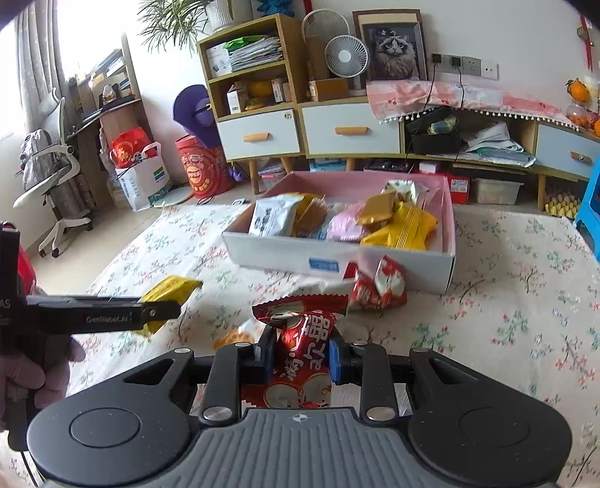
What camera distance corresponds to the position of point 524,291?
222mm

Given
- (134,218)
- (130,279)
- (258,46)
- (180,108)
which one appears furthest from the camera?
(134,218)

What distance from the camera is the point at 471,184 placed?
93.1 cm

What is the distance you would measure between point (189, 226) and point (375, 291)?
35.4cm

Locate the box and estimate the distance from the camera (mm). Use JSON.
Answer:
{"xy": [337, 263], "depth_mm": 270}

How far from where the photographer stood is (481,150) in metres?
0.794

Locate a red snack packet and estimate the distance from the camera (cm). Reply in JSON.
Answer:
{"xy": [306, 353], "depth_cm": 11.4}

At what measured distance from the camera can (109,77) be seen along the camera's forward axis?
4.470 ft

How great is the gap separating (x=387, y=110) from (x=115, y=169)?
1.553m

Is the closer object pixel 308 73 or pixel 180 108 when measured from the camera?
pixel 308 73

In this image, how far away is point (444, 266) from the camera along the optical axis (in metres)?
0.224

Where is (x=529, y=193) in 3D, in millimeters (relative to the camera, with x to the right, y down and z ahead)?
(1041, -330, 921)

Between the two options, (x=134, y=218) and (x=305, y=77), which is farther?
(x=134, y=218)

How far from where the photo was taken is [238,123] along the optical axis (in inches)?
41.22

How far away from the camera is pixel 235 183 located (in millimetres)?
1453

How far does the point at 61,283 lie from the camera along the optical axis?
1.090 meters

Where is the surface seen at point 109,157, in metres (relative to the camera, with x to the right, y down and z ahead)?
(-1.238, -0.694, 1.385)

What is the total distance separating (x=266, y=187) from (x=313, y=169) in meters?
0.280

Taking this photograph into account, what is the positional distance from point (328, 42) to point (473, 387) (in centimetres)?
119.5

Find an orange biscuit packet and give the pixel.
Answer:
(233, 338)
